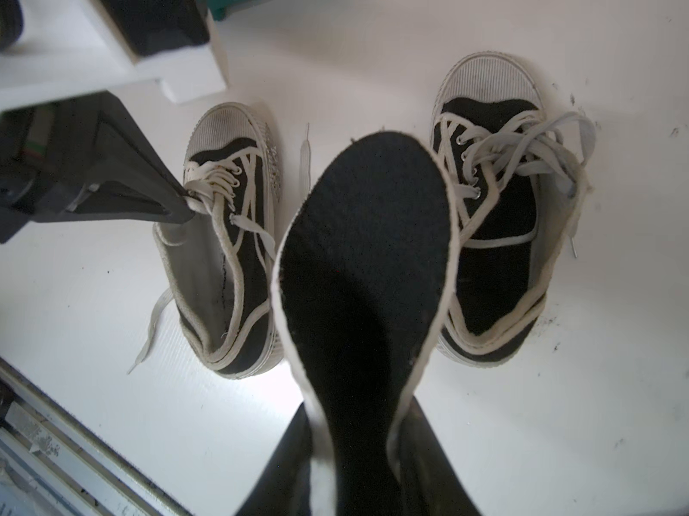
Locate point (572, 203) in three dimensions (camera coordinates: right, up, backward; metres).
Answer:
(0.139, 0.031, -0.174)

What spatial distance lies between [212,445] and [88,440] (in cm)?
14.9

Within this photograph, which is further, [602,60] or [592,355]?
[602,60]

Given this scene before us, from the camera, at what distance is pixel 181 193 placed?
21.0 cm

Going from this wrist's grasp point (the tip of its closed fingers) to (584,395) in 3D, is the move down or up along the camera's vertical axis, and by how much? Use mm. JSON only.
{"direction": "down", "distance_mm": 55}

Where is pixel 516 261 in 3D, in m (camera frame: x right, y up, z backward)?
(0.129, -0.002, -0.215)

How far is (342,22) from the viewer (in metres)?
0.315

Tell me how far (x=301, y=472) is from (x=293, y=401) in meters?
0.227

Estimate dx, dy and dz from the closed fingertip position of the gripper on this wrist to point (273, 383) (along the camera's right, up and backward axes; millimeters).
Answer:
(-71, -65, -190)

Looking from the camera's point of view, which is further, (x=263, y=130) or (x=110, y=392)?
(x=110, y=392)

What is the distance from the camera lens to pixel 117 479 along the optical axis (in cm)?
30.8

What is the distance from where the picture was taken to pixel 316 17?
0.322 meters

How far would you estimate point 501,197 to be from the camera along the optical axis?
222 millimetres

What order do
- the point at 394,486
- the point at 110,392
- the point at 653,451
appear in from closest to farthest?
the point at 394,486
the point at 653,451
the point at 110,392

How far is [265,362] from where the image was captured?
9.57 inches

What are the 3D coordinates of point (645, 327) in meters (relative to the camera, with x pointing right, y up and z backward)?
(0.243, -0.052, -0.230)

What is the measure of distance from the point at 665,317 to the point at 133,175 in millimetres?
398

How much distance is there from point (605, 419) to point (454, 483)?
0.845 feet

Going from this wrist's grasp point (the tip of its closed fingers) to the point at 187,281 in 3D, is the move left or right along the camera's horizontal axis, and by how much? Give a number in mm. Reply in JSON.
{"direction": "left", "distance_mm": 130}

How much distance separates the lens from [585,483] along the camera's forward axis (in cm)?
22.6

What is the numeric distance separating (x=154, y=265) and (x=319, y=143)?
0.728 feet

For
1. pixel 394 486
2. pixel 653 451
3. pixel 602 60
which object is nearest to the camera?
pixel 394 486

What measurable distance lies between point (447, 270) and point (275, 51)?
1.138ft

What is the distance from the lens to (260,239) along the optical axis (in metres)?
0.248

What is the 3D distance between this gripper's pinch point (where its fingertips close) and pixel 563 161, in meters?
0.187

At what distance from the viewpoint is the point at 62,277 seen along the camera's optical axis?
13.70 inches

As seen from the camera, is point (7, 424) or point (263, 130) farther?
point (7, 424)
